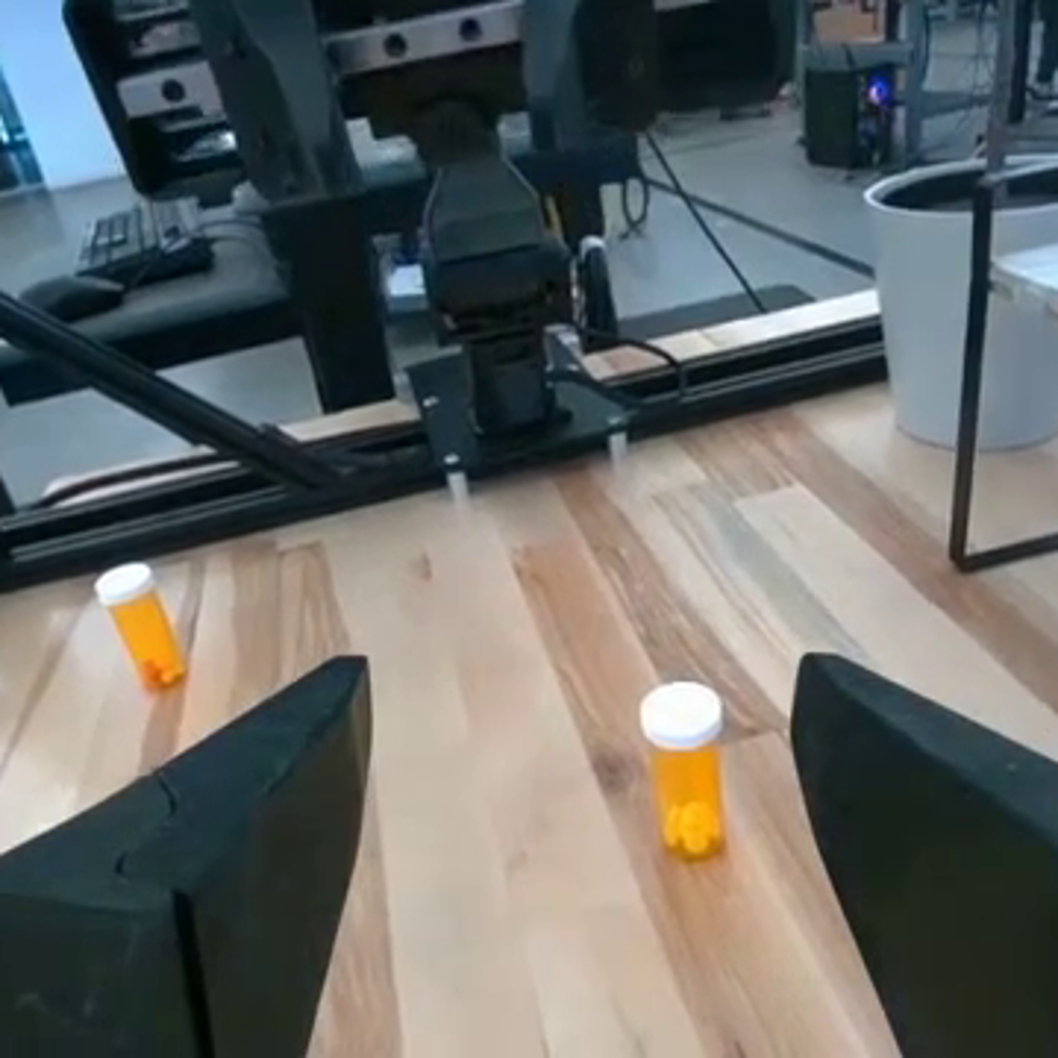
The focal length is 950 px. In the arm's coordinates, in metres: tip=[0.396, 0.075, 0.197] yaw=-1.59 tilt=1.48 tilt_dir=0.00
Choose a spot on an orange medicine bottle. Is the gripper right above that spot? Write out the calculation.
Orange medicine bottle: pixel (683, 703)
Going straight down, the gripper lands: below the picture
Offset right in the picture ≈ 0.024 m
Offset up in the picture ≈ 0.166 m
Picture right, in the arm's axes = (cos(yaw), sin(yaw)) = (cos(-1.59), sin(-1.59)) = (-0.019, -1.000)
Picture up, in the arm's axes = (-sin(yaw), cos(yaw)) = (1.000, -0.019)
Move = offset right × picture right + offset up × picture up = 0.024 × (-0.019, -1.000) + 0.166 × (1.000, -0.019) = (0.166, -0.027) m
Target = tip + move = (0.396, 0.075) + (0.166, -0.027) = (0.562, 0.048) m
Length of the move = √(0.166² + (-0.027)²) = 0.168 m
Lined up (within 0.02 m)? 0.168 ≥ 0.02, so no
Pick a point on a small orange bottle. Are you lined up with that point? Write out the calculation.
Small orange bottle: pixel (127, 589)
Going straight down, the gripper lands: below the picture
Offset right in the picture ≈ -0.219 m
Offset up in the picture ≈ 0.311 m
Picture right, in the arm's axes = (cos(yaw), sin(yaw)) = (cos(-1.59), sin(-1.59)) = (-0.019, -1.000)
Picture up, in the arm's axes = (-sin(yaw), cos(yaw)) = (1.000, -0.019)
Move = offset right × picture right + offset up × picture up = -0.219 × (-0.019, -1.000) + 0.311 × (1.000, -0.019) = (0.315, 0.213) m
Target = tip + move = (0.396, 0.075) + (0.315, 0.213) = (0.711, 0.288) m
Length of the move = √(0.315² + 0.213²) = 0.380 m
Lined up (within 0.02 m)? 0.380 ≥ 0.02, so no
